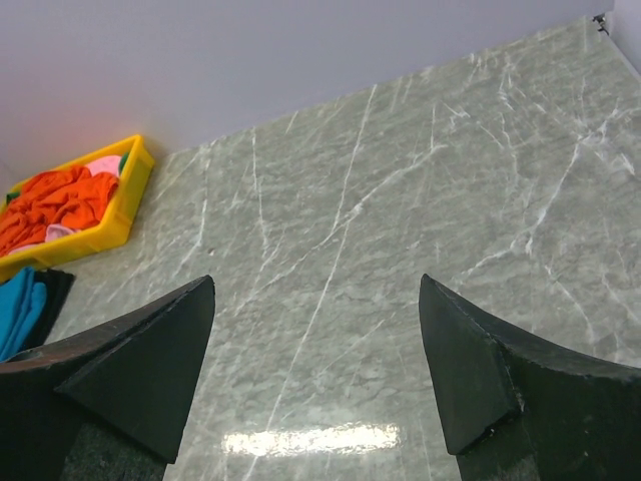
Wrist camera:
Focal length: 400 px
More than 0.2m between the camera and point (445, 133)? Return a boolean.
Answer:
True
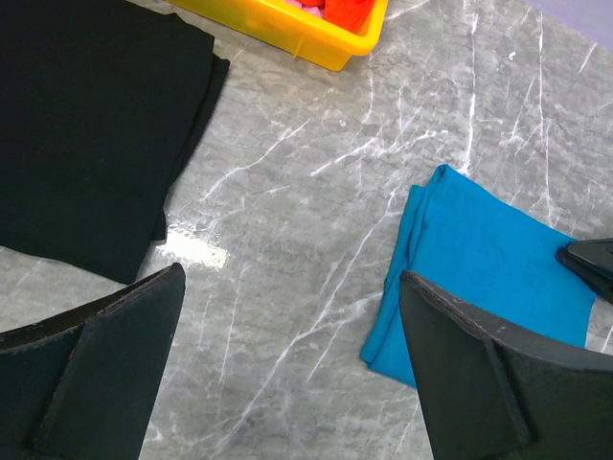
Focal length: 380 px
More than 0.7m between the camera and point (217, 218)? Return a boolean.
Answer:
False
